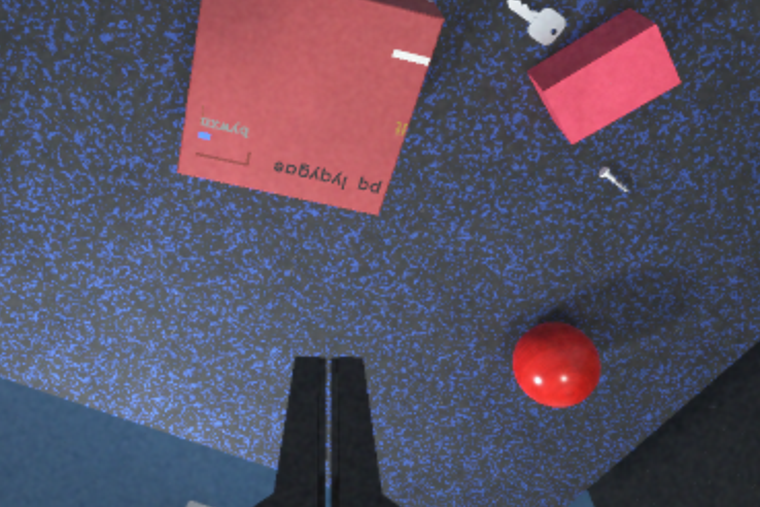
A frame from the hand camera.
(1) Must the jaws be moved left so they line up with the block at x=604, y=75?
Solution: No
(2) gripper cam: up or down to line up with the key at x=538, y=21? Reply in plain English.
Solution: That's a move up.
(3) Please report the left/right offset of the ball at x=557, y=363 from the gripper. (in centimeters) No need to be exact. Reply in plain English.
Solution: Around 17 centimeters to the right.
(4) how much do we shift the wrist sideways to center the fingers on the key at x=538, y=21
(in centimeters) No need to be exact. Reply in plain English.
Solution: Close to 13 centimeters to the right.
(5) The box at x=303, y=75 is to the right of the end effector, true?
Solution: No
